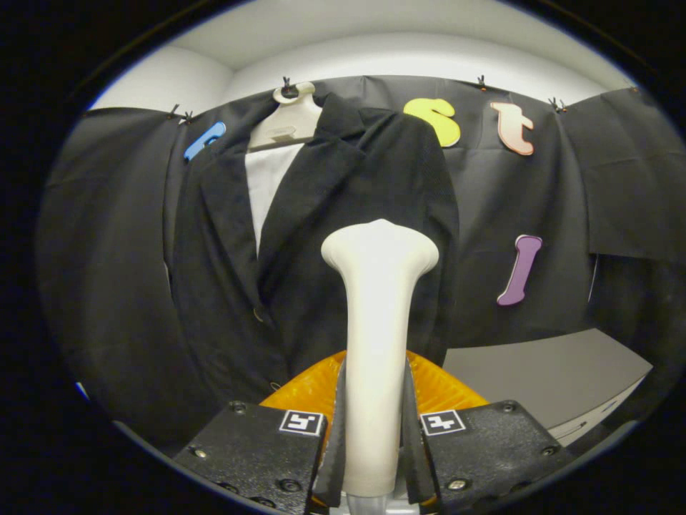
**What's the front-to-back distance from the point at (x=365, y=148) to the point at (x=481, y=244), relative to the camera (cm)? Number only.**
41.4

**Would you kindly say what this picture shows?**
It shows a gripper holding a pale, wide-headed object in front of a dark jacket hanging against black fabric decorated with colourful letters.

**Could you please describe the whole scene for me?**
A gripper holds a pale, smooth object with a wide head in front of a dark jacket on a cream hanger. Behind the jacket, black fabric covers the wall and has colourful letter shapes on it. A grey surface is at the lower right, and a pale wall and ceiling are visible above the fabric.

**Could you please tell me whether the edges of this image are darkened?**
Yes, the edges and corners are black around a rounded, fisheye-style view.

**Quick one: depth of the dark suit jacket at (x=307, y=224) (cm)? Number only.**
24.9

